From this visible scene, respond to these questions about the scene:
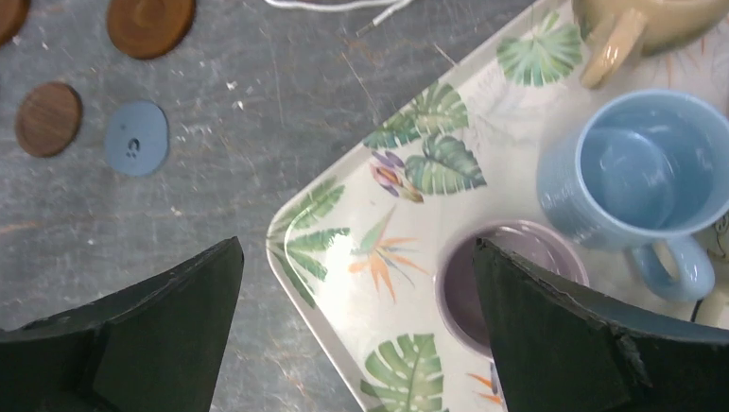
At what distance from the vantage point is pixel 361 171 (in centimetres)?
37.4

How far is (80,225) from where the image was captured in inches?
17.36

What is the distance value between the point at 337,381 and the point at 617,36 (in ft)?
1.117

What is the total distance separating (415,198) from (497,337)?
239 mm

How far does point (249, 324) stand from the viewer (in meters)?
0.384

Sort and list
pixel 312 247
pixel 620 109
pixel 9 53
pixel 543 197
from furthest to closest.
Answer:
pixel 9 53
pixel 312 247
pixel 543 197
pixel 620 109

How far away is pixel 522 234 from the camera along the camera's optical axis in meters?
0.325

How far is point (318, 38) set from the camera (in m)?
0.407

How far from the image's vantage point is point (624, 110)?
10.67 inches

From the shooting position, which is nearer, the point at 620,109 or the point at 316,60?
the point at 620,109

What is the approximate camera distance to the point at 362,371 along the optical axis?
13.85 inches

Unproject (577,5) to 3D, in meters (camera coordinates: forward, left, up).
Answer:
(0.305, -0.160, 0.152)

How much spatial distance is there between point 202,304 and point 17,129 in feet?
1.723

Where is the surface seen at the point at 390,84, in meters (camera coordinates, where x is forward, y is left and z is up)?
(0.384, -0.024, 0.115)

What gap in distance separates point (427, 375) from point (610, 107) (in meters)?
0.241

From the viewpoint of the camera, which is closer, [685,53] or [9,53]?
[685,53]

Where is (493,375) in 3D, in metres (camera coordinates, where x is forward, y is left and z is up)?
(0.327, -0.102, -0.135)

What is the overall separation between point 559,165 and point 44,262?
0.523 m

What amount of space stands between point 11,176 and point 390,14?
0.472 metres

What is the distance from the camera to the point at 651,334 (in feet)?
0.208

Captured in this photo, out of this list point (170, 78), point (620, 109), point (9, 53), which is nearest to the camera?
point (620, 109)

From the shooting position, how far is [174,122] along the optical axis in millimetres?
431
